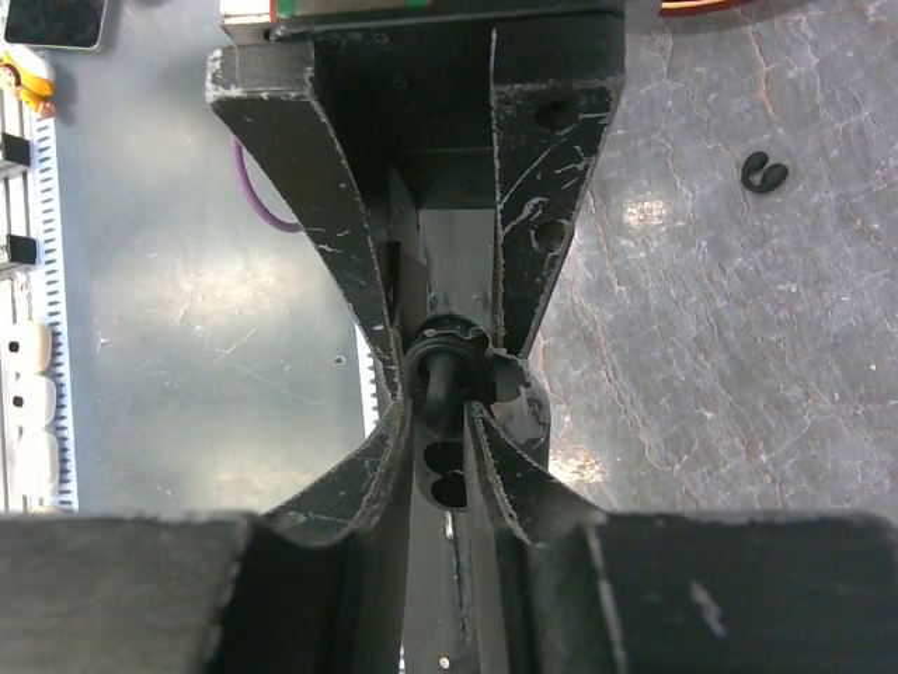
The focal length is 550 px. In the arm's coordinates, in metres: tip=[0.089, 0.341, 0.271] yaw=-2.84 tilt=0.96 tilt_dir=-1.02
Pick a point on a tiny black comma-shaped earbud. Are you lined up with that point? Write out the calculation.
Tiny black comma-shaped earbud: pixel (775, 176)
Where the gripper would land if lowered vertically: (439, 414)
Gap right in the picture: about 0.137 m
Gap up in the picture: about 0.130 m
Picture right, in the arm's axes = (cos(yaw), sin(yaw)) = (cos(-2.84), sin(-2.84)) = (-0.955, -0.297)
Picture up, in the arm's axes = (-sin(yaw), cos(yaw)) = (0.297, -0.955)
Move = gap right * picture right + gap up * picture up = 0.137 * (-0.955, -0.297) + 0.130 * (0.297, -0.955) = (-0.092, -0.165) m
New position = tip + move = (0.089, 0.341) + (-0.092, -0.165) = (-0.003, 0.176) m
Length of the move = sqrt((-0.092)^2 + (-0.165)^2) = 0.189 m
Lined up (within 0.02 m)? 0.189 >= 0.02, so no
